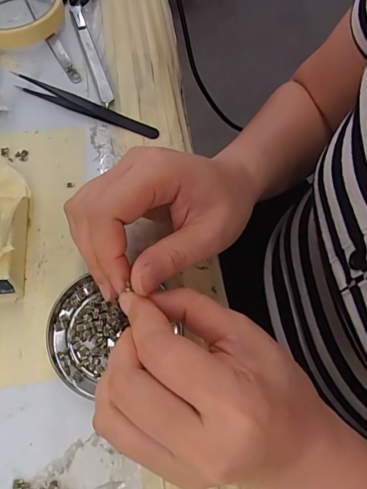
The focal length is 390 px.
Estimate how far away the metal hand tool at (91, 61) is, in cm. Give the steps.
Edges: (73, 6), (110, 104)
Actual size across the line of sight ≈ 9.3 cm
Size in the image = √((110 - 73)² + (104 - 6)²) = 105 px
Depth = focal length · actual size / size in the image = 390 · 9.3 / 105 = 34.5 cm
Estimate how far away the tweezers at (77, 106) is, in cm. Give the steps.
Edges: (16, 76), (158, 131)
Actual size across the line of sight ≈ 12.4 cm
Size in the image = √((158 - 16)² + (131 - 76)²) = 152 px
Depth = focal length · actual size / size in the image = 390 · 12.4 / 152 = 31.8 cm
